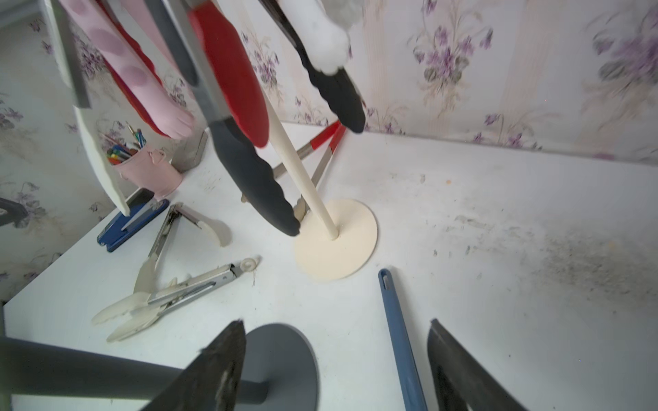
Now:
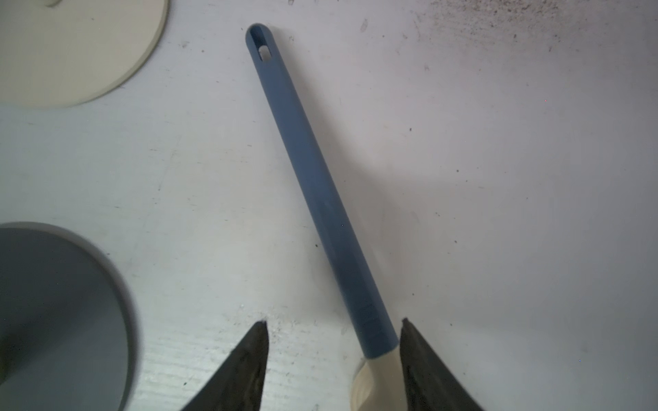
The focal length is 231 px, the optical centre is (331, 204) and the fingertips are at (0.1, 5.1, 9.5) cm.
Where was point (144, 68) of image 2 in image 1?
[358, 272]
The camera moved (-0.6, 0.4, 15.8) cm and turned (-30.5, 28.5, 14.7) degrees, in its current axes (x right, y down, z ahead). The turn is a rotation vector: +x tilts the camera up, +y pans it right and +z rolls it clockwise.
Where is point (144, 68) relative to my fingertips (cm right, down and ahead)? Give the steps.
Same point in image 1: (358, 272)
Lens distortion: small
With the camera's turn undone = (358, 272) rotated by (30.5, -28.5, -14.7) degrees = (238, 151)
Shift in x = 238 − 144 = 94 px
Pixels from centre = 238 − 331 = -93 px
Depth = (focal length × move right − pixels from centre × move ahead) ÷ shift = (231 × (-0.6) − (-93) × 15.8) ÷ 94 = (-138.6 − (-1469.4)) ÷ 94 = 1330.8 ÷ 94 = 14.2 cm
Right of the camera ≈ -11.5 cm
Down from the camera ≈ -7.8 cm
From the fingertips = (right, down, depth) − fingertips = (-11.5, -7.8, 14.2) − (0.1, 5.1, 9.5) = (-11.6, -12.9, 4.7) cm
Would the fingertips close on that exact spot? no
